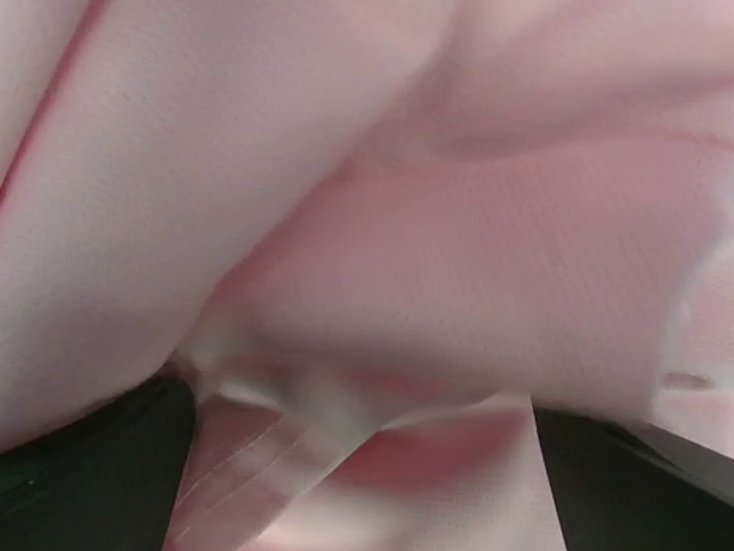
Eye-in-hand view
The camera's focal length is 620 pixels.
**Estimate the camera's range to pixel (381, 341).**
12.3 cm

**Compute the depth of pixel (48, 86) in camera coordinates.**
9.8 cm

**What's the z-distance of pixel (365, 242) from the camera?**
12.1 cm

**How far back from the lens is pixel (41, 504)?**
8.1 cm

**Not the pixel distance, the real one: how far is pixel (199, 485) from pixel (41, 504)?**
4.9 cm

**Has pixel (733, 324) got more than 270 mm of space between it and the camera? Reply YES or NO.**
NO

